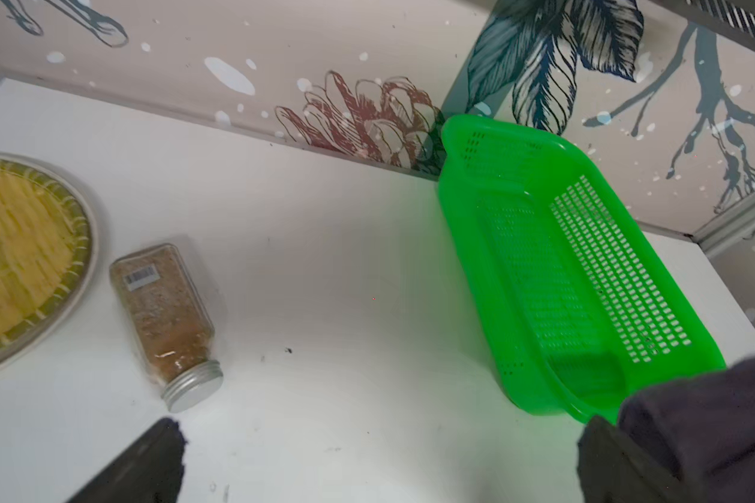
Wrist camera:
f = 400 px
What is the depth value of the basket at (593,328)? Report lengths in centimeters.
I'd say 53.0 cm.

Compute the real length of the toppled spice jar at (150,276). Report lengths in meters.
0.117 m end to end.

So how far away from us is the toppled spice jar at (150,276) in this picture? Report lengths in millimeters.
About 310 mm from the camera.

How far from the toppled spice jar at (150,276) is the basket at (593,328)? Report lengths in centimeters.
About 51.8 cm, straight-line.

